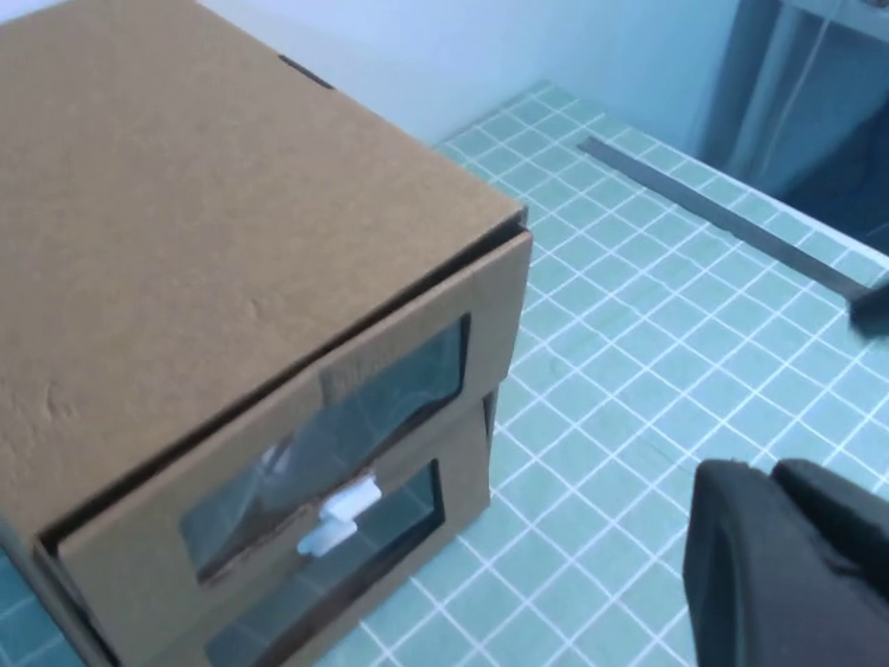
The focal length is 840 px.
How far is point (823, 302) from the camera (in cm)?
80.3
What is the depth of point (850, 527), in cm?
9.5
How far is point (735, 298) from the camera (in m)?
0.805
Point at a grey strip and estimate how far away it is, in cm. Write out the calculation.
Position in the image: (717, 217)
Edges: (585, 140), (863, 297)
Size in pixels = √((863 - 585)² + (297 - 140)²) = 319 px
Actual size ≈ 34.3 cm
Distance from the camera = focal length · actual size / size in pixels = 840 · 34.3 / 319 = 90.3 cm
